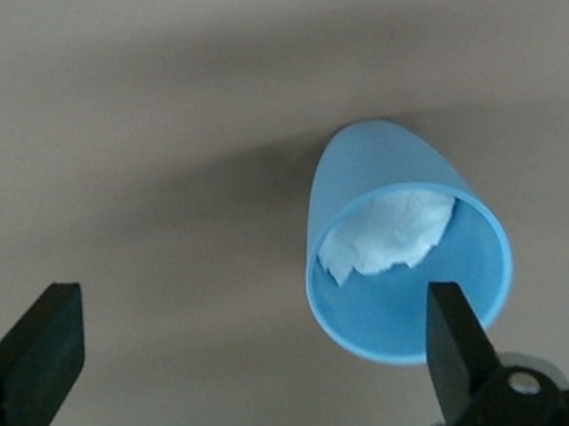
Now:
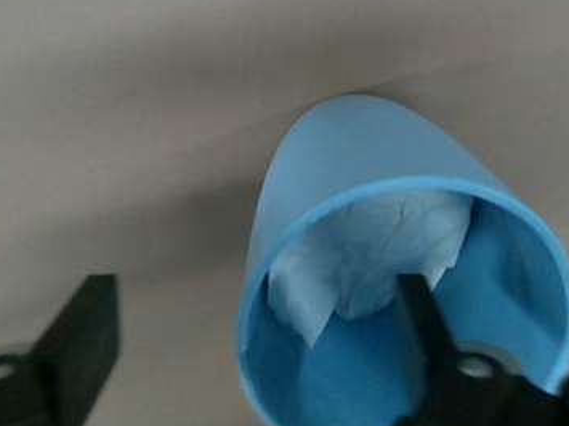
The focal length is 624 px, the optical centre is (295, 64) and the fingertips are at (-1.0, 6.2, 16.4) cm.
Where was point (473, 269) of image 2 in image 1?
[450, 248]
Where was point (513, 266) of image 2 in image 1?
[475, 247]
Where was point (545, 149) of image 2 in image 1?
[509, 171]
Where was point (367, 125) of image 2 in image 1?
[388, 144]
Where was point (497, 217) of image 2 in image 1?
[469, 213]
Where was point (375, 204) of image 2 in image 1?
[390, 198]
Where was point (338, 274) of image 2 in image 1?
[358, 242]
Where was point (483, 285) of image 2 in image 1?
[455, 260]
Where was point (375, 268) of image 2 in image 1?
[385, 240]
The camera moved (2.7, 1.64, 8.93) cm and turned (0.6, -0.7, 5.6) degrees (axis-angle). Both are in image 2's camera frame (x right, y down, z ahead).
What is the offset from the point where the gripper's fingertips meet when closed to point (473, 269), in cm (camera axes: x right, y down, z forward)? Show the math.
Same point in image 1: (450, 248)
Lens distortion: small
Corrected for the turn = (450, 248) rotated by (-0.6, 0.7, -5.6) degrees = (476, 239)
Disparity in y = 239 − 269 = -30 px
Pixels from centre = 239 − 64 = 175 px
Depth = (focal length × move down − pixels from centre × move ahead) ÷ disparity = (624 × 1.64 − 175 × 8.93) ÷ (-30) = (1023.36 − 1562.75) ÷ (-30) = -539.39 ÷ (-30) = 18.0 cm
Right of the camera = (x − centre x) × depth ÷ focal length = (473 − 295) × 18.0 ÷ 624 = 5.1 cm
Down from the camera = (y − centre y) × depth ÷ focal length = (269 − 64) × 18.0 ÷ 624 = 5.9 cm
Offset = (right, down, depth) − fingertips = (5.1, 5.9, 18.0) − (-1.0, 6.2, 16.4) = (6.1, -0.3, 1.6) cm
Is that point where the fingertips would close? no
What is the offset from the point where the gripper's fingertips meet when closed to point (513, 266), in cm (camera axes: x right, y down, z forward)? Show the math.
Same point in image 1: (475, 247)
Lens distortion: small
Corrected for the turn = (475, 247) rotated by (-0.6, 0.7, -5.6) degrees = (501, 236)
Disparity in y = 236 − 266 = -30 px
Pixels from centre = 236 − 64 = 172 px
Depth = (focal length × move down − pixels from centre × move ahead) ÷ disparity = (624 × 1.64 − 172 × 8.93) ÷ (-30) = (1023.36 − 1535.96) ÷ (-30) = -512.6 ÷ (-30) = 17.1 cm
Right of the camera = (x − centre x) × depth ÷ focal length = (513 − 295) × 17.1 ÷ 624 = 6.0 cm
Down from the camera = (y − centre y) × depth ÷ focal length = (266 − 64) × 17.1 ÷ 624 = 5.5 cm
Offset = (right, down, depth) − fingertips = (6.0, 5.5, 17.1) − (-1.0, 6.2, 16.4) = (7.0, -0.7, 0.7) cm
Is that point where the fingertips would close? no
